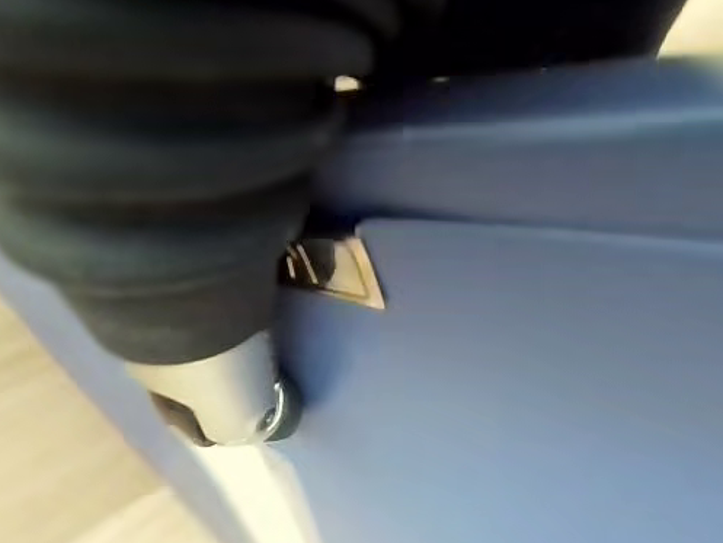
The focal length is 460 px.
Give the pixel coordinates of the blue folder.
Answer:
[591,415]

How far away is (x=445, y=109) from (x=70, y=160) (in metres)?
0.06

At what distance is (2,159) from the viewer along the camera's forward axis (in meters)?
0.07

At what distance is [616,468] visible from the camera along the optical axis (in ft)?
0.28

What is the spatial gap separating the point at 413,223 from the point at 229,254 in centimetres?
3.5

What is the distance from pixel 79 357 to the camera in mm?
208

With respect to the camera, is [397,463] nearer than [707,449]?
No

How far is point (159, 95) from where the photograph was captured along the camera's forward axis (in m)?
0.06

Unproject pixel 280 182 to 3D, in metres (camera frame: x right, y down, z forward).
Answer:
(-0.014, -0.015, 0.080)

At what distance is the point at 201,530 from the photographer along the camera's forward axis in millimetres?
247

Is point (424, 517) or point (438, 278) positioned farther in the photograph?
point (424, 517)

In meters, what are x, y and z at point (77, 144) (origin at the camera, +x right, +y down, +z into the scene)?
(-0.038, -0.017, 0.065)

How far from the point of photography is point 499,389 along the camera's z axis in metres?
0.10

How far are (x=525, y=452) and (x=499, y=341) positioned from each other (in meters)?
0.03

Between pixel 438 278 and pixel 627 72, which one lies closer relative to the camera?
pixel 627 72

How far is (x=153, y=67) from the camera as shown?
0.199 feet

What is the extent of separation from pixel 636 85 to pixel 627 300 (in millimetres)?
32

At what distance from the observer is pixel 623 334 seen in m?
0.07
